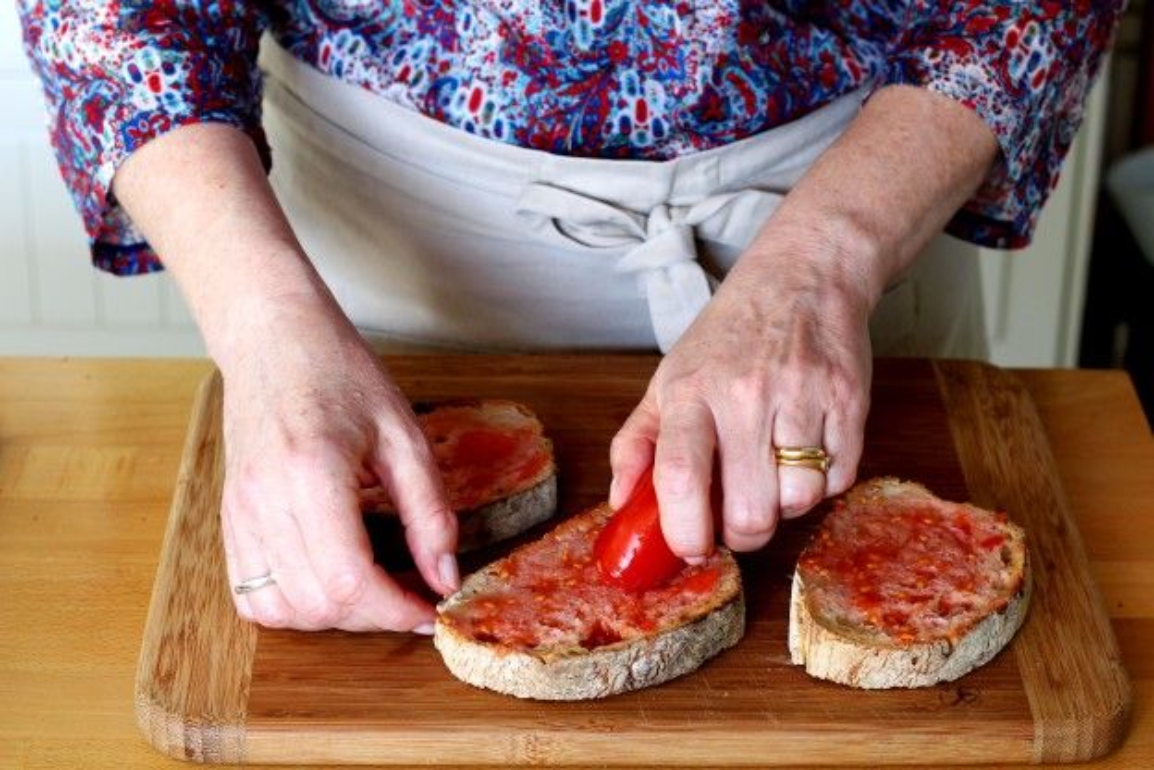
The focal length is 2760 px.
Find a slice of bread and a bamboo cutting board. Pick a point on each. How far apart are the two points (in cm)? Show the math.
Slice of bread: pixel (585, 620), depth ≈ 120.2 cm
Bamboo cutting board: pixel (690, 711), depth ≈ 116.4 cm
Gap in the image plane ≈ 5.6 cm
Depth gap = 120.2 − 116.4 = 3.8 cm
Straight-line distance = √(gap in the image plane² + depth gap²) = √(5.6² + 3.8²) = 6.8 cm
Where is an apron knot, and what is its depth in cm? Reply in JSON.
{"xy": [650, 243], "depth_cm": 140.0}
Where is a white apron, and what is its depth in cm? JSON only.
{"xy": [550, 228], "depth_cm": 141.1}
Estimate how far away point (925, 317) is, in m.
1.535
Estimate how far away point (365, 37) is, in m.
1.406
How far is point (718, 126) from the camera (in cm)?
140.0
